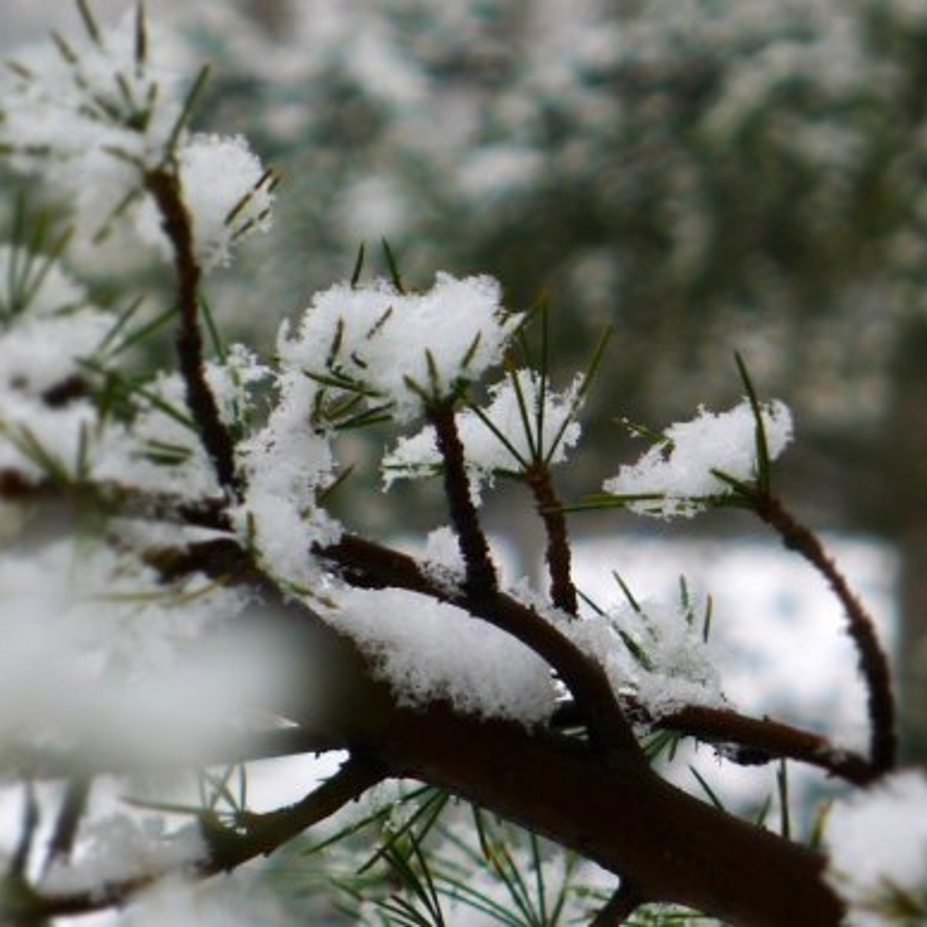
From this vantage point, how far off is the clump of snow at (x=376, y=366)?
551 mm.

what depth is the brown tree branch at (x=213, y=861) at
564 mm.

Estimate the camera's range to the white snow at (x=402, y=338).
551 mm.

In three-dimensional space, how far apart are the clump of snow at (x=376, y=366) and the white snow at (x=402, y=338)?
9 mm.

The surface at (x=457, y=703) and the brown tree branch at (x=213, y=861): distance?
72 mm.

what is distance of the surface at (x=457, y=703) to the camera
567 mm.

depth of the surface at (x=118, y=715)
547 mm.

